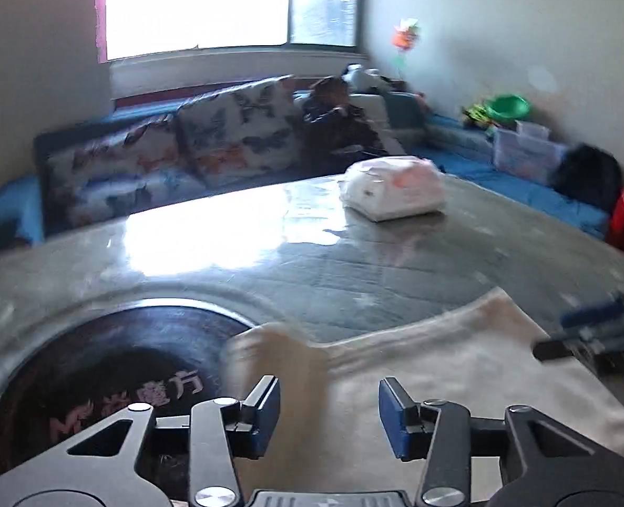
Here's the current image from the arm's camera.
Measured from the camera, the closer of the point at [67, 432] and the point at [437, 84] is the point at [67, 432].
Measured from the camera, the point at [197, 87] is 2.2 m away.
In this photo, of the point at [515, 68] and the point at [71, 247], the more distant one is the point at [515, 68].
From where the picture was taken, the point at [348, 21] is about 2.9 m away.
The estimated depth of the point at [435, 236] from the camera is 0.4 m.
